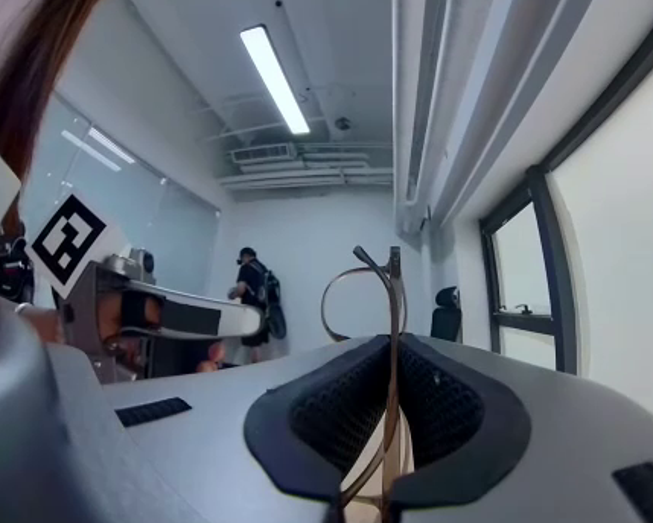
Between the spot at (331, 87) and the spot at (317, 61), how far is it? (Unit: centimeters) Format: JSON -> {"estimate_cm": 35.0}
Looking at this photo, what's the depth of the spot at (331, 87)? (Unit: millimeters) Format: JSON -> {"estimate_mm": 2102}
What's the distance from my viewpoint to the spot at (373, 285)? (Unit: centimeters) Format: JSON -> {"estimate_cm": 293.1}
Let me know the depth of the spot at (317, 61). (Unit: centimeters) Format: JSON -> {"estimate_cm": 179.7}
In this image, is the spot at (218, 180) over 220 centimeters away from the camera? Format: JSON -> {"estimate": true}
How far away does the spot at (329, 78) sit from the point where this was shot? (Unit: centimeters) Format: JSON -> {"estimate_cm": 198.4}
